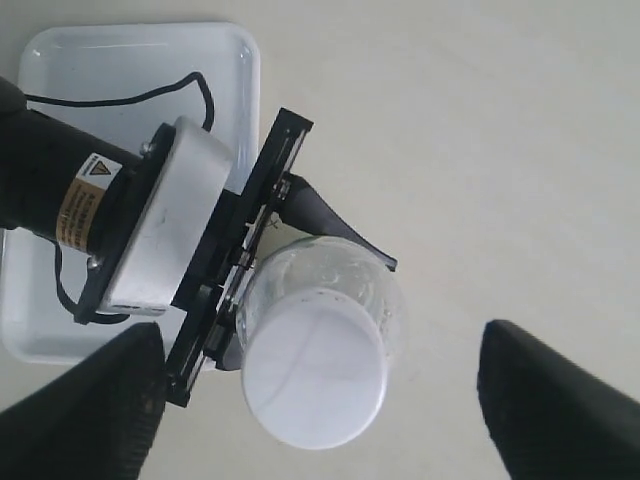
How far from the camera would you say the spot at pixel (71, 86) is, in centimetres? Round it.
Answer:
Approx. 39 cm.
Between the cap @ (315, 375) and the spot at pixel (283, 105), what's closest to the camera?
Answer:
The cap @ (315, 375).
closest to cam between the spot at pixel (188, 307) and the spot at pixel (67, 449)?
Answer:
The spot at pixel (67, 449).
